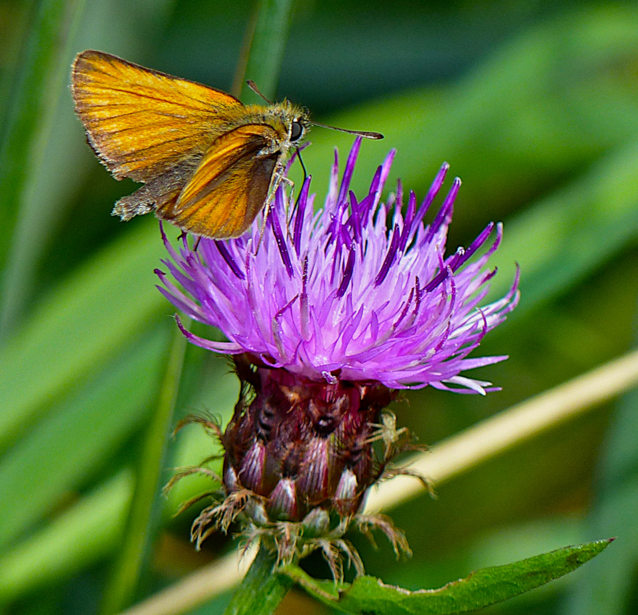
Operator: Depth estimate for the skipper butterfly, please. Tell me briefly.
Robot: 8.1 cm.
